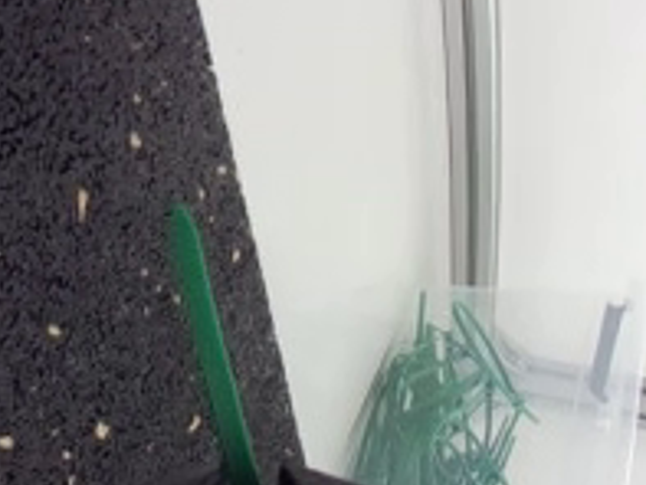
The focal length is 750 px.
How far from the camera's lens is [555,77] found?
0.59 metres

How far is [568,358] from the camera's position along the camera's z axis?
0.48m

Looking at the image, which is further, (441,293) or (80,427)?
(441,293)

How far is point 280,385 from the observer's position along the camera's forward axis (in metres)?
0.31

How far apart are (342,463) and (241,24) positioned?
0.29 m

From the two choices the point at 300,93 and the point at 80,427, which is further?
the point at 300,93

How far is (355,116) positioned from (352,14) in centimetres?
5.5

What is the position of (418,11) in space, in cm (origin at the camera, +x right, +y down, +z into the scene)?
(6.6, -15.7, 48.8)

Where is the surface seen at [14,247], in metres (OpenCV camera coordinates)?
(-0.067, 0.001, 0.153)

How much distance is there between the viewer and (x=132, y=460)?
20.9 cm

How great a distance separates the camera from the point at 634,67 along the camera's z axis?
1.828 feet

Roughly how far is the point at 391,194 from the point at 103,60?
0.32 meters

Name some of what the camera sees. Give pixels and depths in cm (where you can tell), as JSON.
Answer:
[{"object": "bin", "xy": [493, 417], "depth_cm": 45.6}, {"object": "green strip", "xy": [224, 401]}]

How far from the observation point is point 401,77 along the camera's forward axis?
0.47m

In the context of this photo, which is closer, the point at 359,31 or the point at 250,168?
the point at 250,168

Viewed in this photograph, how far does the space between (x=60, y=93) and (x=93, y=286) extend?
0.05m

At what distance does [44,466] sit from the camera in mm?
171

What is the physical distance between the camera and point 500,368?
490 mm
